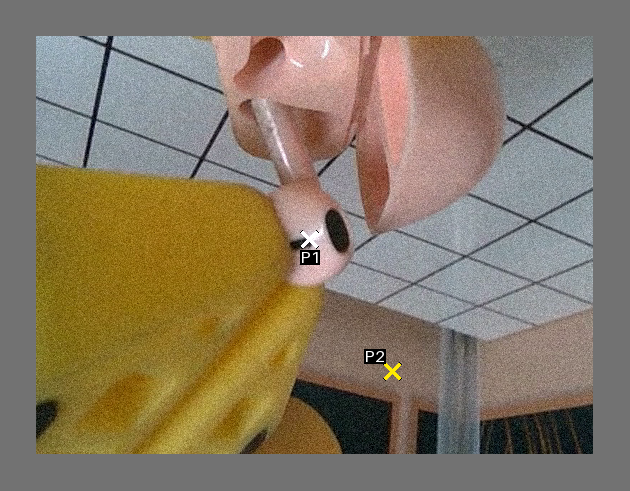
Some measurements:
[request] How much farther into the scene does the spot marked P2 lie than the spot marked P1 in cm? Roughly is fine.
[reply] 76 centimetres
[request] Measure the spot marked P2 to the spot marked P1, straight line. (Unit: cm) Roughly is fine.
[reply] 79 centimetres
